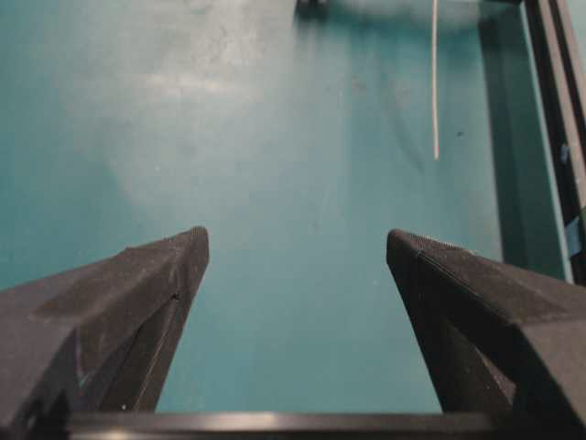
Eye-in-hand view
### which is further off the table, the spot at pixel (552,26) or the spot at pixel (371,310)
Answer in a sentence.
It's the spot at pixel (552,26).

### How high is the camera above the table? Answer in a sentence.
The camera is at 264 millimeters.

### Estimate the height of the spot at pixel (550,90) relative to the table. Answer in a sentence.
Its height is 27 millimeters.

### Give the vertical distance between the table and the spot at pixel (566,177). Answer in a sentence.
Its height is 30 millimeters.

